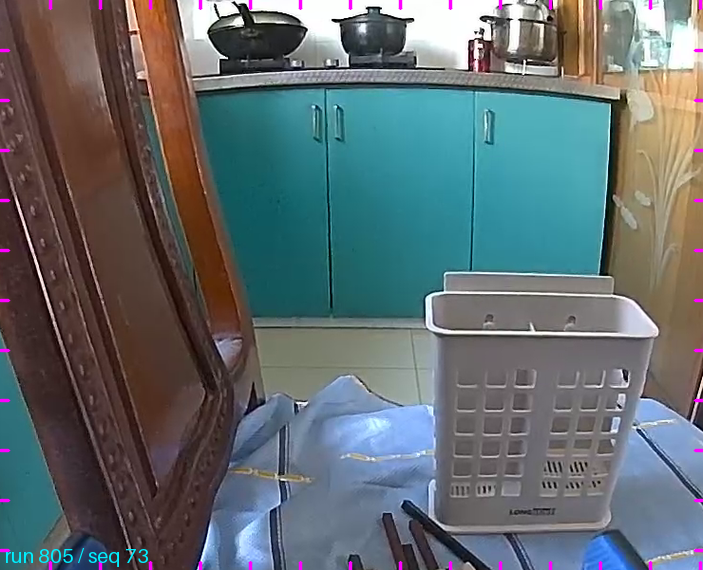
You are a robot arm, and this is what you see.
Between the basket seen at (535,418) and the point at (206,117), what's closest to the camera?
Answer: The basket seen at (535,418)
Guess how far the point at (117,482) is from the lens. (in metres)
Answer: About 0.224 m
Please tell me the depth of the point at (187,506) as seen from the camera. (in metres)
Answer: About 0.287 m
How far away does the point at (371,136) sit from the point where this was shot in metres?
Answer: About 1.632 m
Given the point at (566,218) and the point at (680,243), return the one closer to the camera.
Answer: The point at (680,243)
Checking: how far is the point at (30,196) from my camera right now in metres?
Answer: About 0.201 m
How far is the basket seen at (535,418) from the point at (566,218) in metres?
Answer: About 1.467 m
